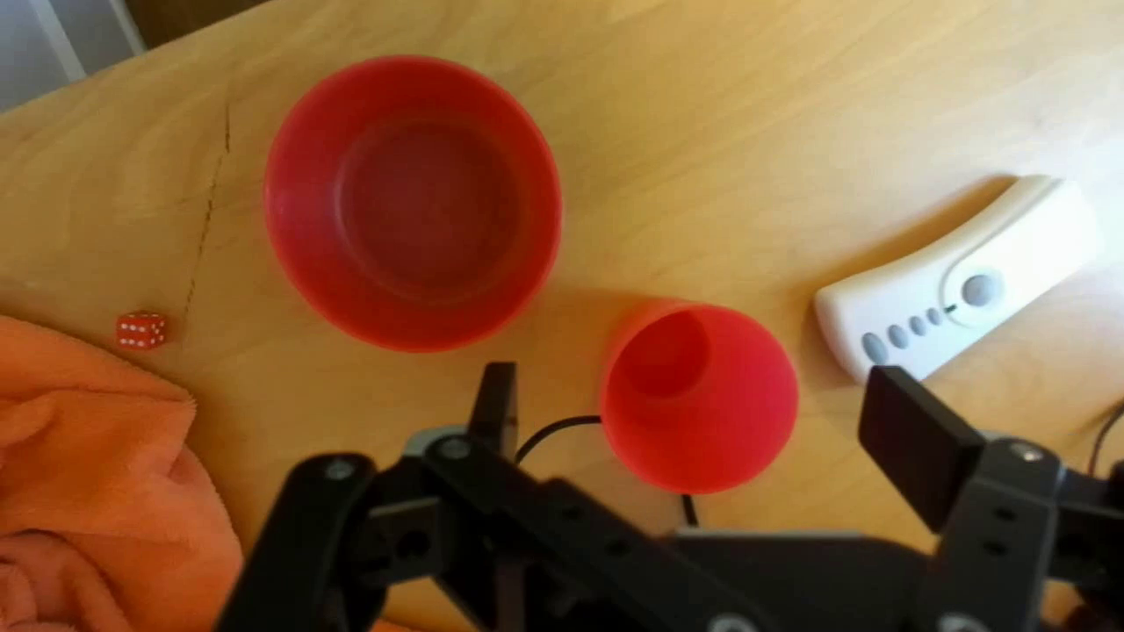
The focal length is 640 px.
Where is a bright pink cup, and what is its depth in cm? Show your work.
Location: (702, 399)
Opposite edges: (689, 494), (709, 304)
Size in pixels = √((709 − 689)² + (494 − 304)²) = 191 px
True size ≈ 9.3 cm
Distance from the camera = focal length × true size / size in pixels = 640 × 9.3 / 191 = 31.2 cm
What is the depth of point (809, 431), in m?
0.341
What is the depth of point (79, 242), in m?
0.309
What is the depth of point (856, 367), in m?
0.312
